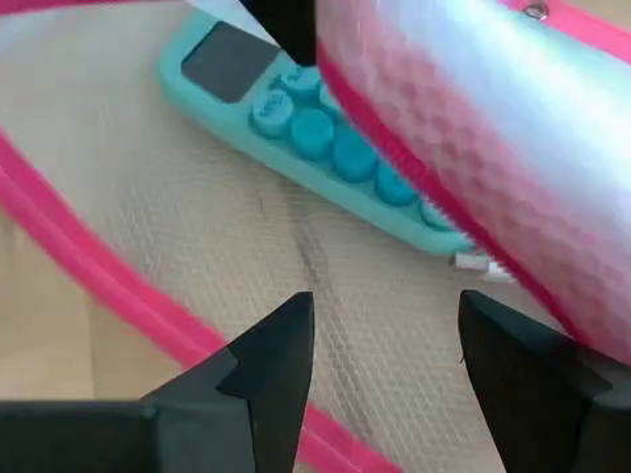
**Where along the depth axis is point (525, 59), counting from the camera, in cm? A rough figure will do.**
Roughly 7 centimeters.

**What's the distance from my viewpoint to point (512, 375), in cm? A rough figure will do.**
That's 8 centimeters.

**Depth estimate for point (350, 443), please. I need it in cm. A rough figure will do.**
Roughly 15 centimeters.

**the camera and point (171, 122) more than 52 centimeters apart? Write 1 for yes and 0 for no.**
0

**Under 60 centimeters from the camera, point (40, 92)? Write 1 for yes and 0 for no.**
1

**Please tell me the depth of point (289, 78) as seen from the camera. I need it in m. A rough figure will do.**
It's roughly 0.19 meters from the lens.

